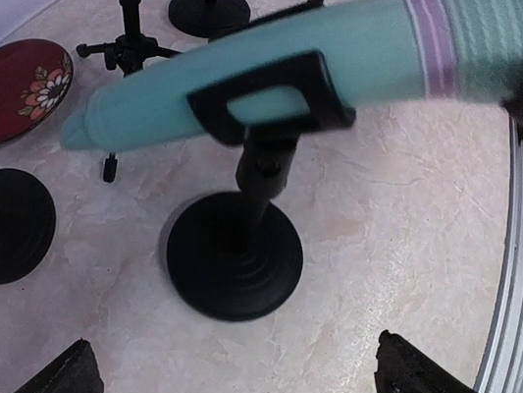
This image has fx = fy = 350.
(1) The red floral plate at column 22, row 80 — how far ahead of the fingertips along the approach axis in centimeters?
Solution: 30.0
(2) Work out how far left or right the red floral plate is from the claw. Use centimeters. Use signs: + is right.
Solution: -24.7
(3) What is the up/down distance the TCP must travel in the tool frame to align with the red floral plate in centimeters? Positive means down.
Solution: -5.1
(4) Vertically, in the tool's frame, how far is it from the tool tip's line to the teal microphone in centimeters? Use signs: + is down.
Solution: -9.2
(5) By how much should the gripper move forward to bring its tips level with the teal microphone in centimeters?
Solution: 1.6
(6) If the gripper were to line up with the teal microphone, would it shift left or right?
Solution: right
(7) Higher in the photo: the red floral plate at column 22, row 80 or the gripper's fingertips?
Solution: the red floral plate at column 22, row 80
